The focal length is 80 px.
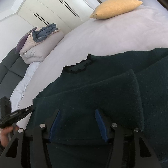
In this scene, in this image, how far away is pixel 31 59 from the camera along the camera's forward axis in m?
0.97

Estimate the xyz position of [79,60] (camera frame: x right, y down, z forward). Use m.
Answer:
(-0.016, -0.085, 0.273)

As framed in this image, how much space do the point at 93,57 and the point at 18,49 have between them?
1296mm

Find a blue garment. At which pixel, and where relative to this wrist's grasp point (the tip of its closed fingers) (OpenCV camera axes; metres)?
(45, 32), offset (-0.502, -0.776, 0.701)

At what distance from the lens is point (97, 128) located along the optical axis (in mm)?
95

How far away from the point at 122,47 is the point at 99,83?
0.13 meters

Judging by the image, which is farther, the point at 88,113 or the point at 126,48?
the point at 126,48

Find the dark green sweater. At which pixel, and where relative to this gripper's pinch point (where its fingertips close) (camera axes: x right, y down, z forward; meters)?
[103, 90], offset (0.040, -0.034, -0.006)

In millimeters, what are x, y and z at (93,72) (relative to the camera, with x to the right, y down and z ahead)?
(22, -25, 174)

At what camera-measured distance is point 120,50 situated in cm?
17.4

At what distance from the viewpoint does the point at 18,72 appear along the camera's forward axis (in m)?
0.98

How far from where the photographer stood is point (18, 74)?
98.3 cm

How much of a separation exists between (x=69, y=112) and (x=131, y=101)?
0.11 meters

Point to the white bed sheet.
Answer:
[116,33]

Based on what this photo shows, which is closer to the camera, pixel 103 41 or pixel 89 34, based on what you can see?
pixel 103 41

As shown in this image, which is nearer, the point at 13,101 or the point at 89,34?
the point at 89,34

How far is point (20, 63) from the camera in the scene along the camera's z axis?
1034mm

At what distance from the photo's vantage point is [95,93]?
12.8 centimetres

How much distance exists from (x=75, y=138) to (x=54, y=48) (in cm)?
110.7

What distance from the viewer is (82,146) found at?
0.296 feet
